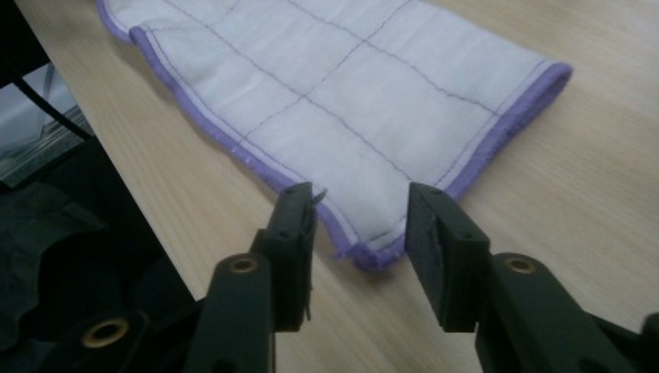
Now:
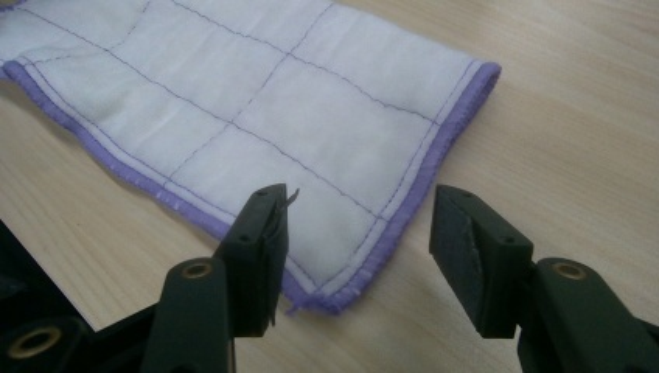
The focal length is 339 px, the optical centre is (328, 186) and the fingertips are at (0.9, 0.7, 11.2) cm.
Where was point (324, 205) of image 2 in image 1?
[378, 175]
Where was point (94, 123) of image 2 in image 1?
[189, 85]
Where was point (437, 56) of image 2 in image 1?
[507, 53]
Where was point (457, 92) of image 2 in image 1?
[523, 87]
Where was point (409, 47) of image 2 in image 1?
[481, 43]
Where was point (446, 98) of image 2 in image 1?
[510, 92]
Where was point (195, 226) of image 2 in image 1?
[259, 179]
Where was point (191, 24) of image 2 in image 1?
[282, 8]
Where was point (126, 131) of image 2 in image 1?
[214, 94]
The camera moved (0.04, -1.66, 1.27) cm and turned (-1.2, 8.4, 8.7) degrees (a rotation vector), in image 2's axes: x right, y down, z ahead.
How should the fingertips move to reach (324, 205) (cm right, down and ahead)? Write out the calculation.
Same point in image 1: (378, 175)
Lens distortion: small
With the camera's turn undone = (378, 175) rotated by (1.2, -8.4, -8.7) degrees = (325, 164)
Disparity in y = 164 - 205 = -41 px
Pixels from centre = 164 - 186 = -22 px
Depth = (focal length * move down - pixels from centre * move ahead) / disparity = (339 * (-1.66) - (-22) * 1.27) / (-41) = (-562.74 - (-27.94)) / (-41) = -534.8 / (-41) = 13.0 cm
Right of the camera = (x - centre x) * depth / focal length = (324 - 328) * 13.0 / 339 = -0.2 cm
Down from the camera = (y - centre y) * depth / focal length = (205 - 186) * 13.0 / 339 = 0.7 cm
From the fingertips = (right, down, depth) - fingertips = (-0.2, 0.7, 13.0) - (0.9, 0.7, 11.2) = (-1.1, 0.0, 1.8) cm
If I closed now, would that point be between the fingertips? no
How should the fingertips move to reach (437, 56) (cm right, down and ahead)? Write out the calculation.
Same point in image 1: (507, 53)
Lens distortion: small
With the camera's turn undone = (507, 53) rotated by (1.2, -8.4, -8.7) degrees = (428, 32)
Disparity in y = 32 - 56 = -24 px
Pixels from centre = 32 - 186 = -154 px
Depth = (focal length * move down - pixels from centre * move ahead) / disparity = (339 * (-1.66) - (-154) * 1.27) / (-24) = (-562.74 - (-195.58)) / (-24) = -367.16 / (-24) = 15.3 cm
Right of the camera = (x - centre x) * depth / focal length = (437 - 328) * 15.3 / 339 = 4.9 cm
Down from the camera = (y - centre y) * depth / focal length = (56 - 186) * 15.3 / 339 = -5.9 cm
From the fingertips = (right, down, depth) - fingertips = (4.9, -5.9, 15.3) - (0.9, 0.7, 11.2) = (4.0, -6.6, 4.1) cm
If I closed now, would that point be between the fingertips? no
